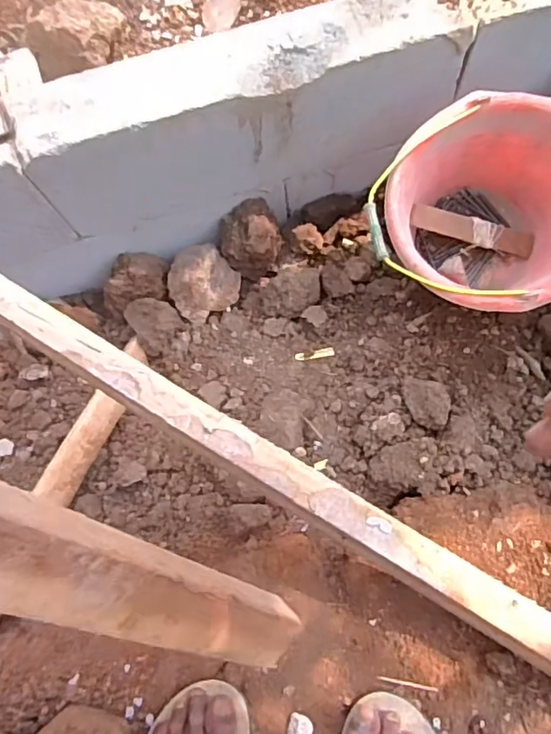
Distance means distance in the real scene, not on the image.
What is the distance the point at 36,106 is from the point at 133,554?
2.020ft

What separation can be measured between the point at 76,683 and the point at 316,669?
261mm

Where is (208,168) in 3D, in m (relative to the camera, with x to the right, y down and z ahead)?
(-0.097, -0.294, 0.828)

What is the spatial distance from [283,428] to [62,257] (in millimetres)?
453

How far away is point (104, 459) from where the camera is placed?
86.0cm

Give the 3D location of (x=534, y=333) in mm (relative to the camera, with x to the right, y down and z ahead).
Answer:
(417, -53, 860)

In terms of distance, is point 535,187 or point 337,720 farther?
point 535,187

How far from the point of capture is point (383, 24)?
28.51 inches

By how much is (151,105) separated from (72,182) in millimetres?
159

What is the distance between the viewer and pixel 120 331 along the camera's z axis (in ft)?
3.304

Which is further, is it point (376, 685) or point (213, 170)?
point (213, 170)

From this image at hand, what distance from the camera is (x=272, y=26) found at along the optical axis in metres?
0.744

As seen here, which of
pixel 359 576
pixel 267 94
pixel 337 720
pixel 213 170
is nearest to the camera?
pixel 337 720

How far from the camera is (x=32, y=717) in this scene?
1.917ft

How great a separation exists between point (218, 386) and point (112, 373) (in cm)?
31.3

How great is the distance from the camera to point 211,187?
0.874 m

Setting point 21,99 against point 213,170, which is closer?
point 21,99

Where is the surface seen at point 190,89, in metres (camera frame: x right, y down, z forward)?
(-0.107, -0.356, 0.720)

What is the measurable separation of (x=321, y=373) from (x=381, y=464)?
19.3cm

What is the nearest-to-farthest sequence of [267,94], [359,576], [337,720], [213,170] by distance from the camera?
[337,720] → [359,576] → [267,94] → [213,170]

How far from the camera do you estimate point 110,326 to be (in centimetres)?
101.5

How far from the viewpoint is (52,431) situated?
0.900 m

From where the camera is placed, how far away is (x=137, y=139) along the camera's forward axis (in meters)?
0.734
